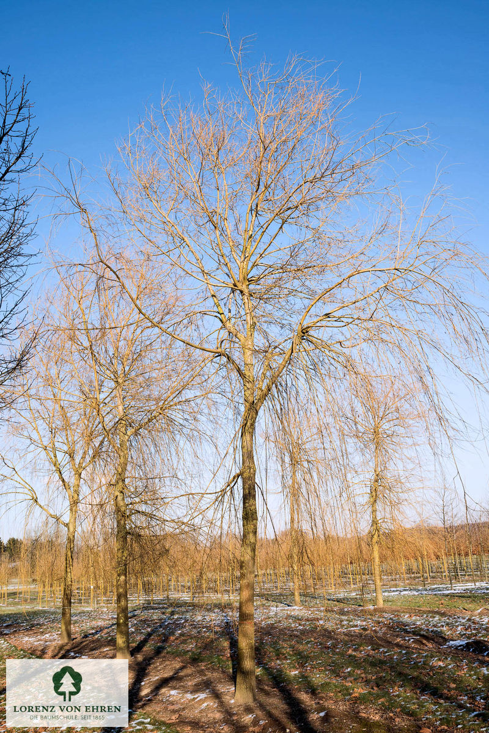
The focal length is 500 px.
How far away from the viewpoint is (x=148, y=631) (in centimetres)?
1280

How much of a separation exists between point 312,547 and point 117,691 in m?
5.62

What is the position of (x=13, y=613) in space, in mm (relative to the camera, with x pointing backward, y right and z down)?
(-21953, -10209, 10911)

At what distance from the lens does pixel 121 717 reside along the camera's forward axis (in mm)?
6520

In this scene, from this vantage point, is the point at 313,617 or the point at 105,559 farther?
the point at 313,617

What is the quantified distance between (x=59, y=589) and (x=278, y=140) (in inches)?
1514

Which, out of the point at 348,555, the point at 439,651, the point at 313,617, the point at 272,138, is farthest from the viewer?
the point at 313,617

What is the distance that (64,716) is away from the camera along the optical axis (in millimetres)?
6973

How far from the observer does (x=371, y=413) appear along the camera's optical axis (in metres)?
3.88

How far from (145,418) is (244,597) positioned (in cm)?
253

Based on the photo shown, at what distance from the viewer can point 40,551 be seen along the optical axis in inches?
489

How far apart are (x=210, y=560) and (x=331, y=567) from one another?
163 centimetres

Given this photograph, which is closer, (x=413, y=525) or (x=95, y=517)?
(x=95, y=517)

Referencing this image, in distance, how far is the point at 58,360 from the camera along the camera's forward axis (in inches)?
353

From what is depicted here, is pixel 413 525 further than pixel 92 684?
Yes

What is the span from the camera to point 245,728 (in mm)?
5547

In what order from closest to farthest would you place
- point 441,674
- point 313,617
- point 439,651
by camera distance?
point 441,674, point 439,651, point 313,617

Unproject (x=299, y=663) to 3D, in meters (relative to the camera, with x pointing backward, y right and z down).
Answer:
(-8.47, 0.94, 5.05)

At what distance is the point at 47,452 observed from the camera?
438 inches

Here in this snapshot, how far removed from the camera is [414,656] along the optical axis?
25.7 feet

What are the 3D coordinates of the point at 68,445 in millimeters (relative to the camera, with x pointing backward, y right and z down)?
(-10477, -3714, 1667)

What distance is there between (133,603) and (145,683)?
60.9ft

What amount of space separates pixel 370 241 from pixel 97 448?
12.6ft
